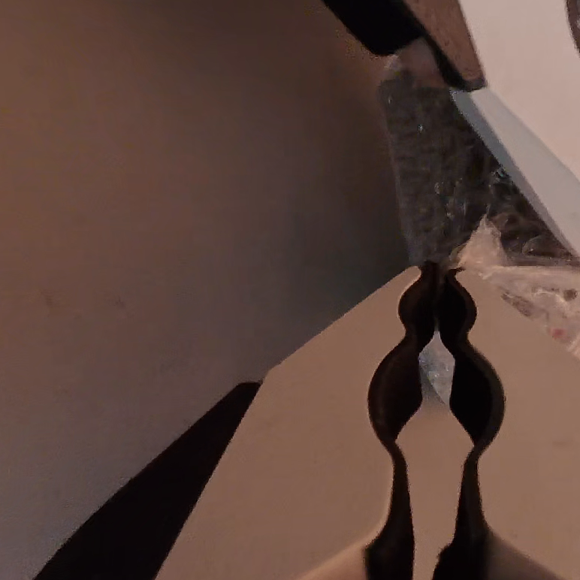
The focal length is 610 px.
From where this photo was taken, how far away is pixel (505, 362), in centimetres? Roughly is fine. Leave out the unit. 9
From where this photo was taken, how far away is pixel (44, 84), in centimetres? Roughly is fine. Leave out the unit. 21
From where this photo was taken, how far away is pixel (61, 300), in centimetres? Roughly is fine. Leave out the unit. 19
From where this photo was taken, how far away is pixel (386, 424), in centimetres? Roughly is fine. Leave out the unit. 10
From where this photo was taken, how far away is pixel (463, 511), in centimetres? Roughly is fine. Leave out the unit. 8
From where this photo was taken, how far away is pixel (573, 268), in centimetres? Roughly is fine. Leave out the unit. 13
